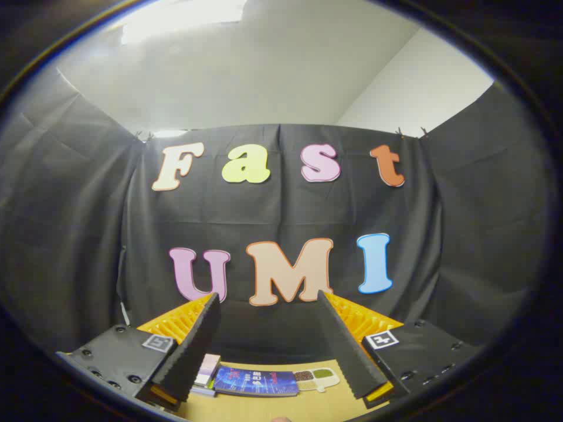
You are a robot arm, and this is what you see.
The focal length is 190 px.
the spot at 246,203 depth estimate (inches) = 34.9
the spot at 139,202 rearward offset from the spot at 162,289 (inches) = 5.2
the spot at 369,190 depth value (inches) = 37.0
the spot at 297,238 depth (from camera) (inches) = 33.0
